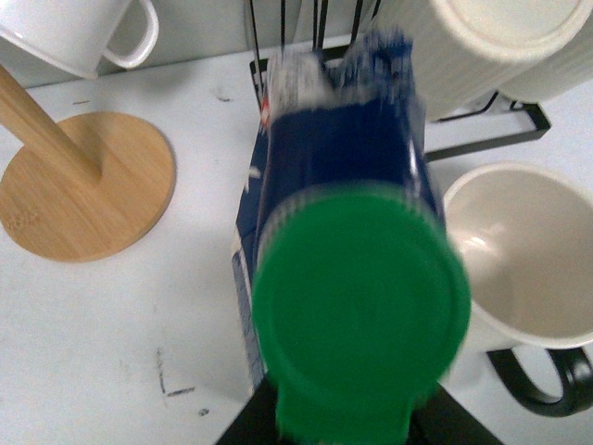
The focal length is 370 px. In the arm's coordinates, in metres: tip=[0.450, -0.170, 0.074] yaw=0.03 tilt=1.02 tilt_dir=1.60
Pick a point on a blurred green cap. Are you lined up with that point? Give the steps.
Blurred green cap: pixel (360, 306)
Going straight down, the gripper lands at: (329, 306)
Error right in the image ≈ 0.000 m
Error up in the image ≈ -0.014 m
Image right, in the arm's axes = (cos(yaw), sin(yaw)) = (cos(0.03), sin(0.03)) = (1.000, 0.030)
Image up, in the arm's axes = (-sin(yaw), cos(yaw)) = (-0.030, 1.000)
Move = error right * image right + error up * image up = 0.000 * (1.000, 0.030) + (-0.014) * (-0.030, 1.000) = (0.000, -0.014) m
Target = tip + move = (0.450, -0.170) + (0.000, -0.014) = (0.450, -0.184) m
Length of the move = sqrt(0.000^2 + (-0.014)^2) = 0.014 m
Lined up (within 0.02 m)? 0.014 < 0.02, so yes
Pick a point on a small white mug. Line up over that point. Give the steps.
Small white mug: pixel (75, 33)
Going straight down, the gripper lands at: (329, 306)
Error right in the image ≈ -0.115 m
Error up in the image ≈ 0.133 m
Image right, in the arm's axes = (cos(yaw), sin(yaw)) = (cos(0.03), sin(0.03)) = (1.000, 0.030)
Image up, in the arm's axes = (-sin(yaw), cos(yaw)) = (-0.030, 1.000)
Move = error right * image right + error up * image up = -0.115 * (1.000, 0.030) + 0.133 * (-0.030, 1.000) = (-0.119, 0.130) m
Target = tip + move = (0.450, -0.170) + (-0.119, 0.130) = (0.331, -0.040) m
Length of the move = sqrt((-0.119)^2 + 0.130^2) = 0.176 m
Lined up already (within 0.02 m)? 0.176 >= 0.02, so no
